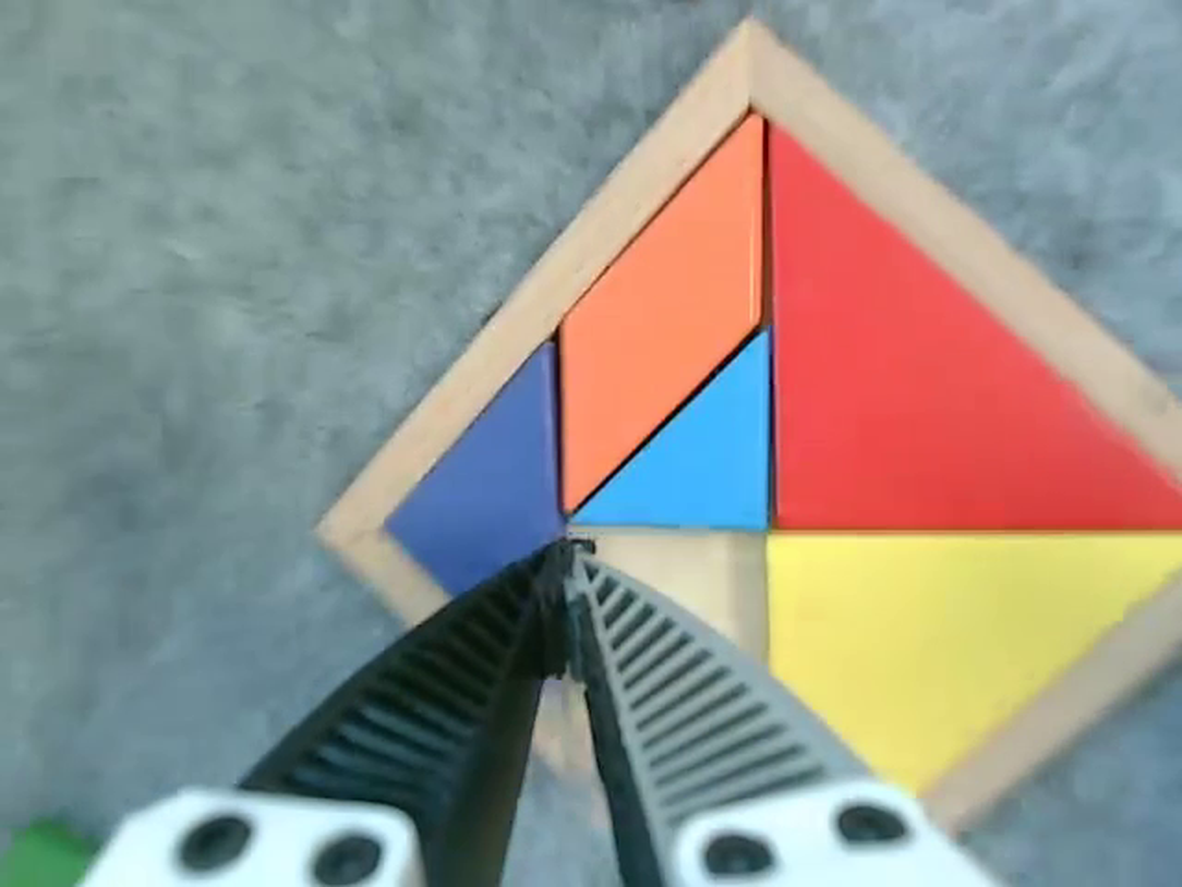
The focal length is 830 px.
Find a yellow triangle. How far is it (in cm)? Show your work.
Pixel: (913, 638)
Edge pixels: (975, 536), (975, 745)
Size in the image = 745 − 536 = 209 px
Real size ≈ 3.6 cm
Distance = focal length × real size ÷ size in the image = 830 × 3.6 ÷ 209 = 14.3 cm
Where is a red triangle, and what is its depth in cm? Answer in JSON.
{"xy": [920, 420], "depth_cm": 13.7}
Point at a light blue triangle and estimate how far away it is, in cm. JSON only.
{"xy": [699, 475], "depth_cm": 14.5}
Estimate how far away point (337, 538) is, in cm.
16.3
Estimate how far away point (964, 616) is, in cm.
14.0
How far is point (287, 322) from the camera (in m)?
0.170
